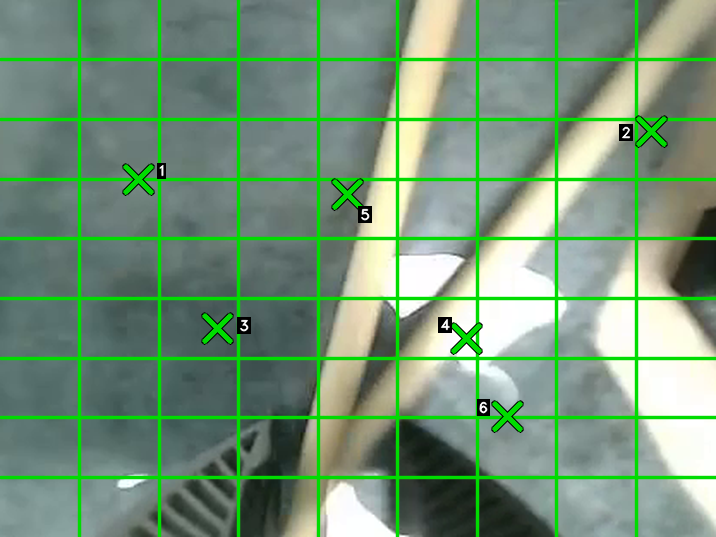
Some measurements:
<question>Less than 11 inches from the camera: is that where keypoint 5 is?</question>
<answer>yes</answer>
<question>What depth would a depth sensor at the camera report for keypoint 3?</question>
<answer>5.1 inches</answer>
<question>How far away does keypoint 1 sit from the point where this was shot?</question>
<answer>4.8 inches</answer>
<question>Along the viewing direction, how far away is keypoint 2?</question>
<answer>4.7 inches</answer>
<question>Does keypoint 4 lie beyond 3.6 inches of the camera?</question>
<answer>yes</answer>
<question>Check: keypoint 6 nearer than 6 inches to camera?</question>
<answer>yes</answer>
